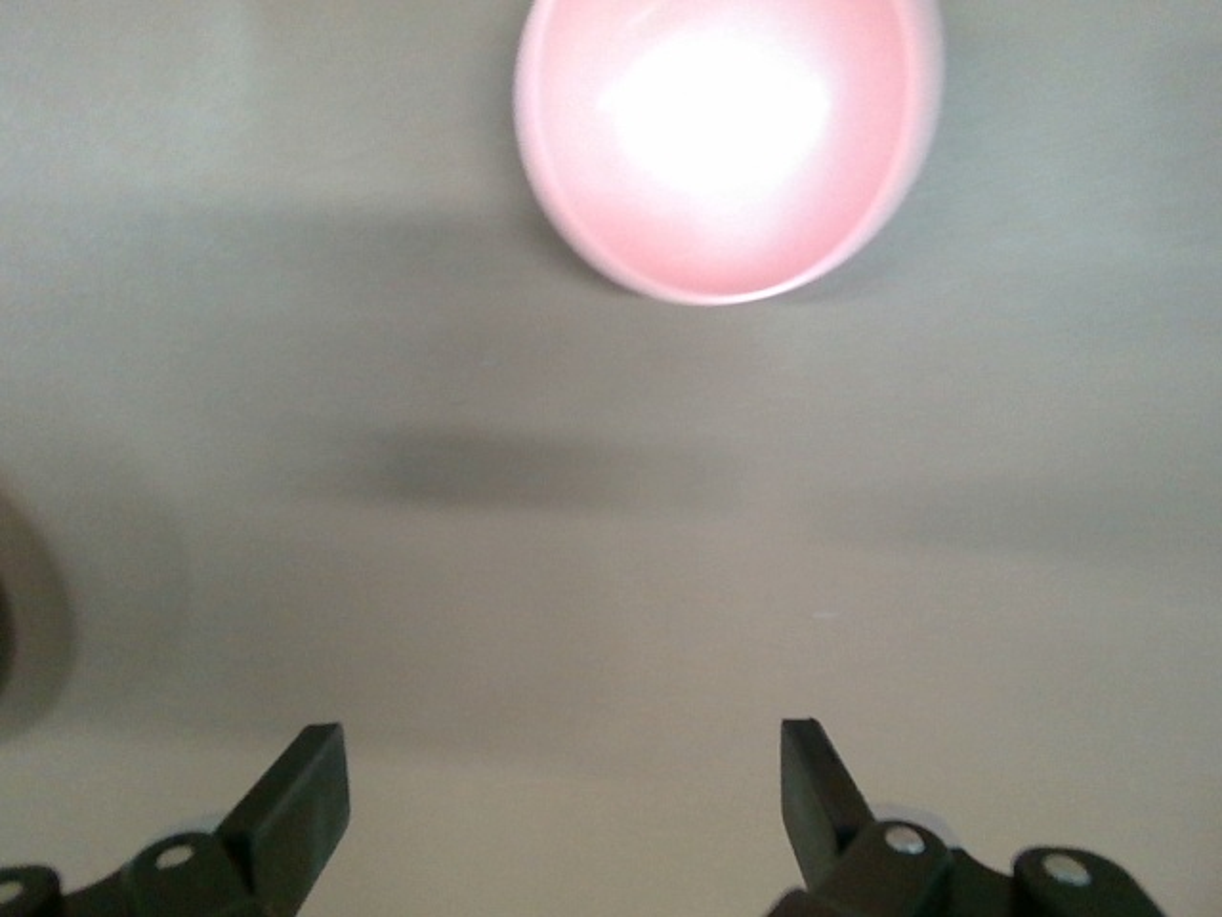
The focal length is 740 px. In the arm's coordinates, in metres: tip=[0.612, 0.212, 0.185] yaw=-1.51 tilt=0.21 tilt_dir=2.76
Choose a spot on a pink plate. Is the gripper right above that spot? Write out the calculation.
Pink plate: pixel (718, 148)
Spot straight below the gripper: (626, 463)
Error right in the image ~ 0.038 m
Error up in the image ~ 0.136 m
Image right, in the arm's axes = (cos(yaw), sin(yaw)) = (cos(-1.51), sin(-1.51)) = (0.061, -0.998)
Image up, in the arm's axes = (-sin(yaw), cos(yaw)) = (0.998, 0.061)
Move = error right * image right + error up * image up = 0.038 * (0.061, -0.998) + 0.136 * (0.998, 0.061) = (0.138, -0.030) m
Goal = tip + move = (0.612, 0.212) + (0.138, -0.030) = (0.750, 0.182) m
Distance to move = sqrt(0.138**2 + (-0.030)**2) = 0.141 m
Lined up (within 0.02 m)? 0.141 >= 0.02, so no
